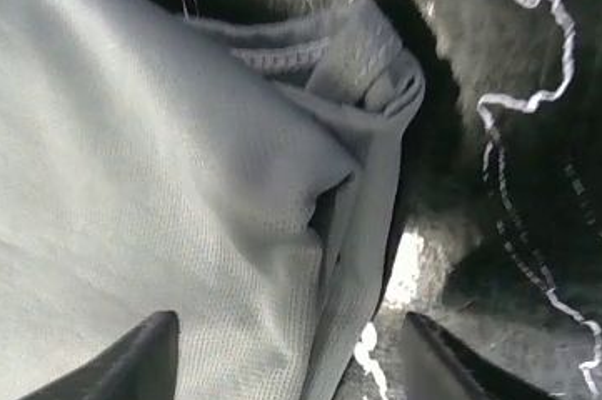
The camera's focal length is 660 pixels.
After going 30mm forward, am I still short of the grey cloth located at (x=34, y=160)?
Yes.
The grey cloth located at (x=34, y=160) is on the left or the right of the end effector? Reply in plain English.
With respect to the fingers, the grey cloth located at (x=34, y=160) is located on the left.
